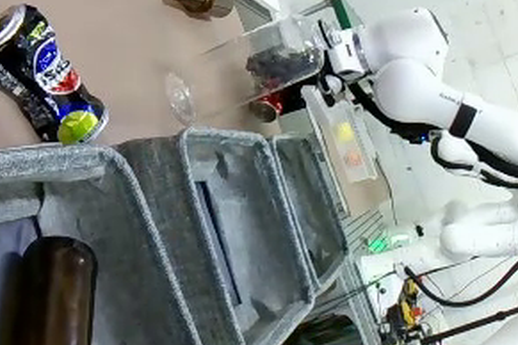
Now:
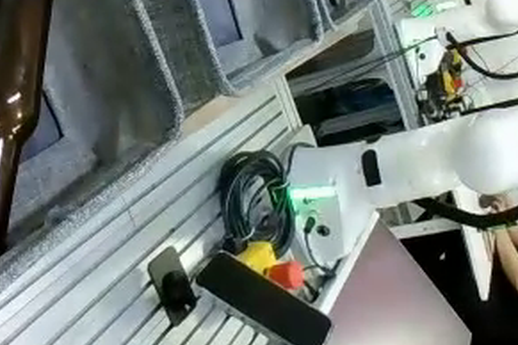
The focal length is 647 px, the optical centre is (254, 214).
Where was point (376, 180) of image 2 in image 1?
out of view
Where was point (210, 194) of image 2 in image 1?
out of view
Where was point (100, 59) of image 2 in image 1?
[137, 337]
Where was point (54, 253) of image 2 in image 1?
out of view
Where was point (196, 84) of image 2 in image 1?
out of view
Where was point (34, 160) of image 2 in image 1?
out of view
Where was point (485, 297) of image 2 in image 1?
out of view
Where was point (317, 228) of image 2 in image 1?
out of view
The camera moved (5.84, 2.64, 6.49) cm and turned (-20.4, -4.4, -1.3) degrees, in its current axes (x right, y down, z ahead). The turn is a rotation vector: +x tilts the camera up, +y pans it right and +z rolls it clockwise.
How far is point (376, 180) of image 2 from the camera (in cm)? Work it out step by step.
Match in image 1: out of view, so can't triangulate
Depth ≈ 99.9 cm
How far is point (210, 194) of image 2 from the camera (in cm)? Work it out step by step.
Match in image 1: out of view, so can't triangulate
Depth ≈ 88.6 cm
